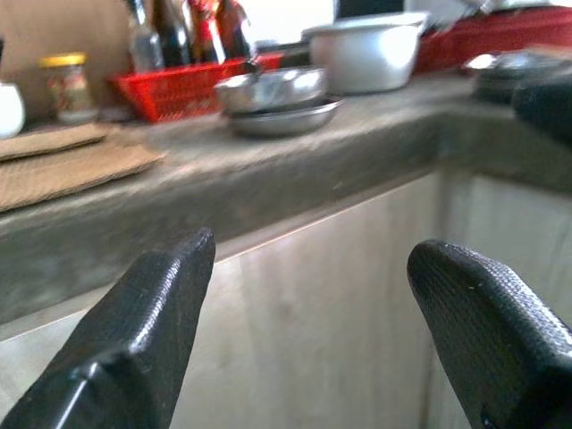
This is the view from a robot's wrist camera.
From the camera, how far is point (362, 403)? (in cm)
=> The camera is 63.8 centimeters from point (362, 403).
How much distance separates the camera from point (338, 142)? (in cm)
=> Its depth is about 41.1 centimeters.
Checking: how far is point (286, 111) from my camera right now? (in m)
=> 0.422 meters or so.
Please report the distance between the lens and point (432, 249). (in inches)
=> Point (432, 249) sits about 3.6 inches away.
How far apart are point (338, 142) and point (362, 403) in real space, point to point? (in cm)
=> I get 48.1 centimeters.
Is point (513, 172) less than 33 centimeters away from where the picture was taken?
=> no
